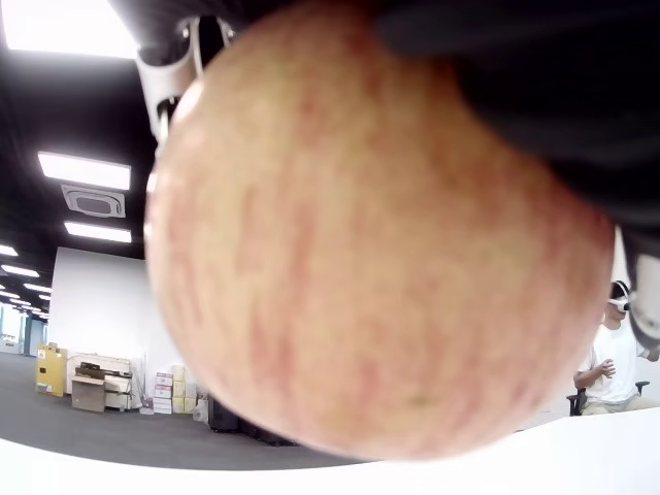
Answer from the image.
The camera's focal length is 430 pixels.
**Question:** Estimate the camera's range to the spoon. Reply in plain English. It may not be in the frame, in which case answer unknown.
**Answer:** unknown

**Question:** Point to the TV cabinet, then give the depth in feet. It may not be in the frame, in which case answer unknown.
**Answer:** unknown

